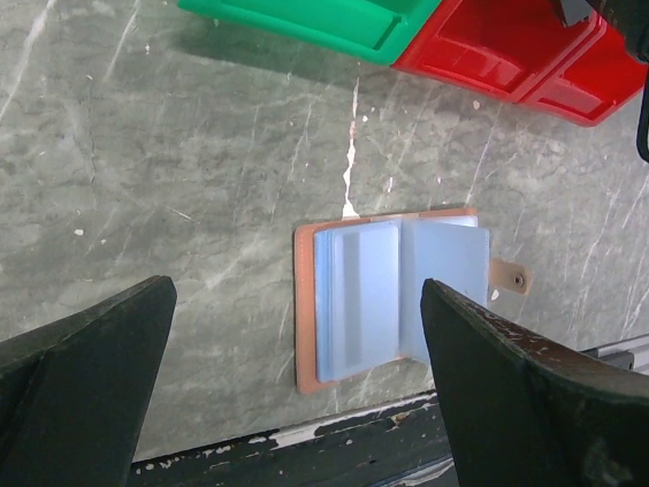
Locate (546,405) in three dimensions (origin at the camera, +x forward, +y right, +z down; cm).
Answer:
(7.8, 3.8, 2.8)

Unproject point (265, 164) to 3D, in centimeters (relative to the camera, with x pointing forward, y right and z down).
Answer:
(24.7, -3.3, -4.4)

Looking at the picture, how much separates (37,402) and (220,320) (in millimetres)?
170

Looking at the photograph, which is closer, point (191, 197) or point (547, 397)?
point (547, 397)

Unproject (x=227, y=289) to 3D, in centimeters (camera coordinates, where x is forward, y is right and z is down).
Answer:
(24.5, -5.3, 2.5)

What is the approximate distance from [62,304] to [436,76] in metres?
0.24

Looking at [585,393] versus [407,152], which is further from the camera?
[407,152]

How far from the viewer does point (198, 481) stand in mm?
249

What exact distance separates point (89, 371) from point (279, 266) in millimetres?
171

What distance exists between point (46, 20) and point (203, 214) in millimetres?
106

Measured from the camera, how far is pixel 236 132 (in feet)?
0.77

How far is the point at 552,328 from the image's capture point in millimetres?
458

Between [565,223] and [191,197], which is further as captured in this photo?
[565,223]

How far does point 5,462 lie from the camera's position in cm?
6.8

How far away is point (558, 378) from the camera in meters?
0.07

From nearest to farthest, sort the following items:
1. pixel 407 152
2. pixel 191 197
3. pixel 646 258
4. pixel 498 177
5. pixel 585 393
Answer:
1. pixel 585 393
2. pixel 191 197
3. pixel 407 152
4. pixel 498 177
5. pixel 646 258

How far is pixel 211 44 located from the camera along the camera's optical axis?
220 millimetres

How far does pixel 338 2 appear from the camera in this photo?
209 mm

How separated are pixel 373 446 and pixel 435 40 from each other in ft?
0.89

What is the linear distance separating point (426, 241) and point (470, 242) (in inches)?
1.34

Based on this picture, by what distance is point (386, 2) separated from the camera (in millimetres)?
238

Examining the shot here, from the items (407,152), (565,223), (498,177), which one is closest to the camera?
(407,152)

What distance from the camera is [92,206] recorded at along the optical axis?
0.656 feet
